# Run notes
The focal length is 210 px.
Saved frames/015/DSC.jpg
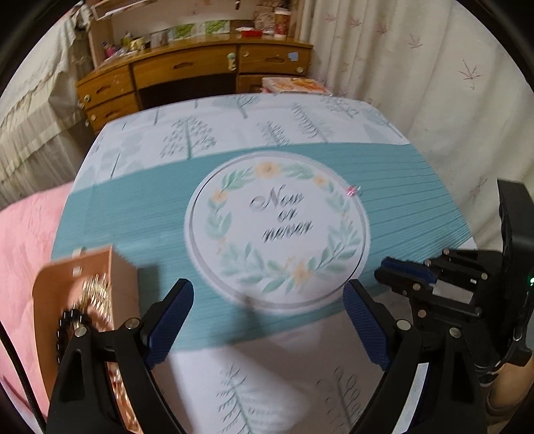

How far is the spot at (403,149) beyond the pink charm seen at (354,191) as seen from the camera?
78 mm, approximately.
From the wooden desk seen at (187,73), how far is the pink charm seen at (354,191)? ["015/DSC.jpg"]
Approximately 907 mm.
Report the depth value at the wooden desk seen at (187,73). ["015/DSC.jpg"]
It's about 685 mm away.
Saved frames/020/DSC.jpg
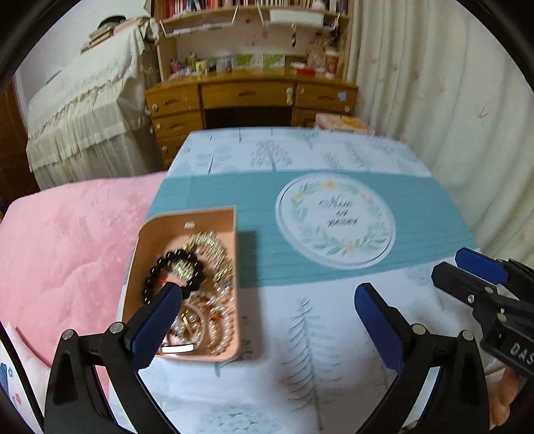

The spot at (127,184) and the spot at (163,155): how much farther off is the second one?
The spot at (163,155) is 590 mm farther back.
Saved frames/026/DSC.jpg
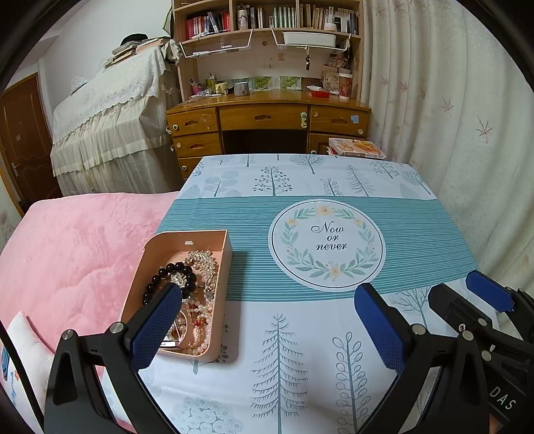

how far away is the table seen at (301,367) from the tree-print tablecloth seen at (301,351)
About 21 mm.
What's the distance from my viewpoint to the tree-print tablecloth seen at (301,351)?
Approximately 209 mm.
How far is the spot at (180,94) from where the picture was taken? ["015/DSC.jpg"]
769 mm, roughly.
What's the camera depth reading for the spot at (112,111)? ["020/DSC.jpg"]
That's 778 mm.
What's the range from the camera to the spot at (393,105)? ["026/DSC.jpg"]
Its depth is about 697 mm.
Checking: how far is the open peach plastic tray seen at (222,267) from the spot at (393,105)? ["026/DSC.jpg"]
roughly 1001 mm
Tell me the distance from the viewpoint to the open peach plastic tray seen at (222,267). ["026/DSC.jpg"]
The open peach plastic tray seen at (222,267) sits about 258 mm away.
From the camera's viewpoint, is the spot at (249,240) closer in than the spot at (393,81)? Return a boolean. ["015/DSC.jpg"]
True
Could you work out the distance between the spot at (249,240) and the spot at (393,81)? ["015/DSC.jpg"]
It comes to 610 mm.
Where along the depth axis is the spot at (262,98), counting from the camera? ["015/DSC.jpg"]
Close to 364 mm.
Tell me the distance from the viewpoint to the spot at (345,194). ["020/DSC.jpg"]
Around 344 mm.
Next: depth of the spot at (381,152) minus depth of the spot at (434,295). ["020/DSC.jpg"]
The spot at (381,152) sits 243 mm further back.
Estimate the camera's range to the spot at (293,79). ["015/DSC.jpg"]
Looks like 709 mm.
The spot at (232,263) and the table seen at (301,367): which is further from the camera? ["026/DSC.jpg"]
The more distant is the spot at (232,263).
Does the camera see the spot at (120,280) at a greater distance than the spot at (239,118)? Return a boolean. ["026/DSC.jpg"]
False
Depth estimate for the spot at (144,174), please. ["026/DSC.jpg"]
1179 mm, roughly.
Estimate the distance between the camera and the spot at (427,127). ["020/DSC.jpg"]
Estimated at 473 mm.
